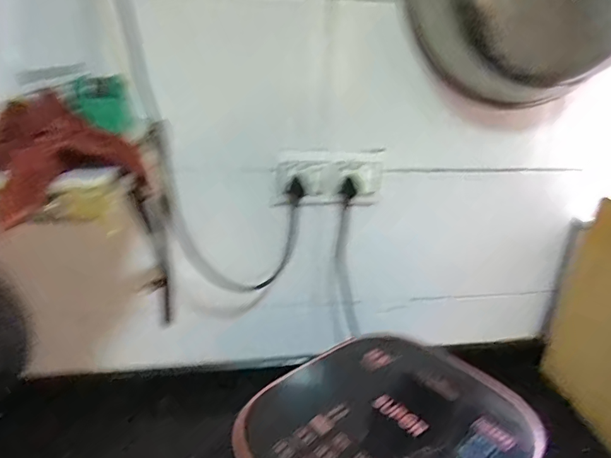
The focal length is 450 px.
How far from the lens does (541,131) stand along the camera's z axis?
726 millimetres

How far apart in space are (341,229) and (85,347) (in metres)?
0.466

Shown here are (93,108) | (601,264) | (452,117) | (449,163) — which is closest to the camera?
(93,108)

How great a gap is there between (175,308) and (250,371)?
0.629 feet

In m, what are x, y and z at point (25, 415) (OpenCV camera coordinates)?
(-0.444, 0.296, 0.716)

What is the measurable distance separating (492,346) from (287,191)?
1.661 ft

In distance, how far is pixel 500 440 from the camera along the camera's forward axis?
45.4 cm

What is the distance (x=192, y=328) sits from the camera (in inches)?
30.32

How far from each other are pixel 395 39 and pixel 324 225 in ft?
0.971

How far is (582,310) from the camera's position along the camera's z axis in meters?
0.695

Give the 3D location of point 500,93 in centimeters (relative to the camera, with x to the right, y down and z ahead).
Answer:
(26.9, -18.7, 62.1)

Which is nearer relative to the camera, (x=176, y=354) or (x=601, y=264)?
(x=601, y=264)

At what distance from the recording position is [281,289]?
76.2cm

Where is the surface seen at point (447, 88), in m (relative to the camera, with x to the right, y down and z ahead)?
(0.209, -0.207, 0.666)

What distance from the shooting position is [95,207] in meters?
0.318

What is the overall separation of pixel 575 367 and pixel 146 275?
69.6cm

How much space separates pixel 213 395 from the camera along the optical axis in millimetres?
821

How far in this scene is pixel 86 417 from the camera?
757 millimetres

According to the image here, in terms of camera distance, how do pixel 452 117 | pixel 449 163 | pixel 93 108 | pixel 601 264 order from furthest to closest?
pixel 449 163 > pixel 452 117 > pixel 601 264 > pixel 93 108

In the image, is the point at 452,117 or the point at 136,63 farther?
the point at 452,117

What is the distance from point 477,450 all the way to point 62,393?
0.647 m

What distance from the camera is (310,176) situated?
693mm
